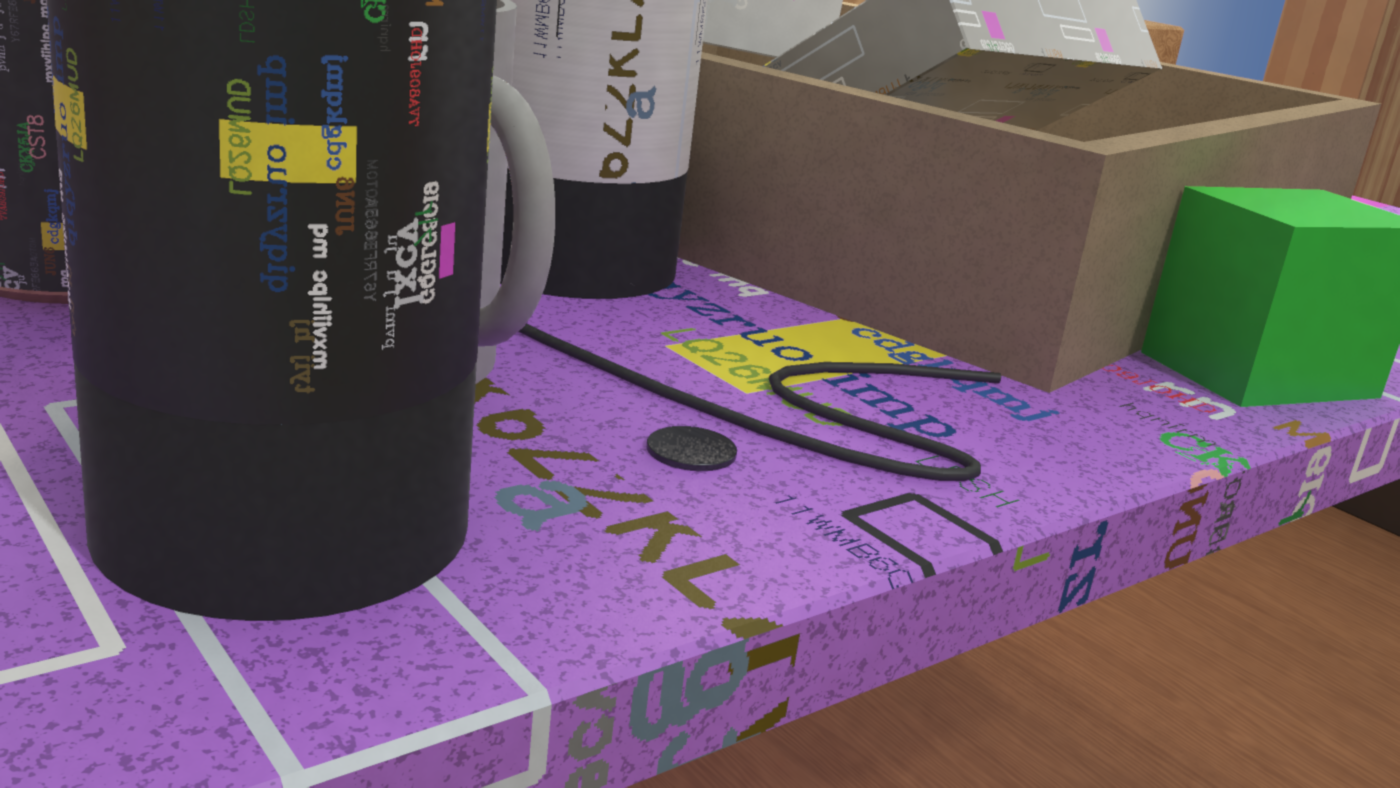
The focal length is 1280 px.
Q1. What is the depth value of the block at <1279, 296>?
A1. The depth is 39.4 cm.

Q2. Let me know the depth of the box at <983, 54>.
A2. Somewhere near 45.7 cm.

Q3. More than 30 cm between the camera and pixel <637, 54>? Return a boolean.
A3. true

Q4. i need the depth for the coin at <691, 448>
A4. I'd say 32.4 cm.

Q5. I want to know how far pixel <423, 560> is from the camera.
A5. 25.2 cm or so.

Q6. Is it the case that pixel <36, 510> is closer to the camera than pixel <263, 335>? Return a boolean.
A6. false

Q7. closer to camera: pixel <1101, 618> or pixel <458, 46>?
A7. Pixel <458, 46> is nearer.

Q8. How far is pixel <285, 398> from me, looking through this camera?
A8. The camera is 22.0 cm from pixel <285, 398>.

